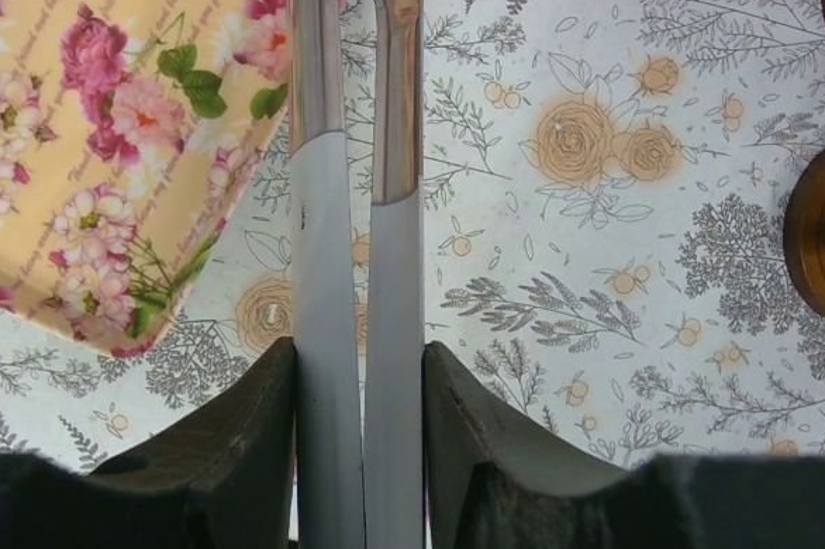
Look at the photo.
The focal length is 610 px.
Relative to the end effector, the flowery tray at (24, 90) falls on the left.
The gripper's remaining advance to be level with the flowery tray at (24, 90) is 0.156 metres.
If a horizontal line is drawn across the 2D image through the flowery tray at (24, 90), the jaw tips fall below it.
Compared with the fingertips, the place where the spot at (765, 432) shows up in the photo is lower.
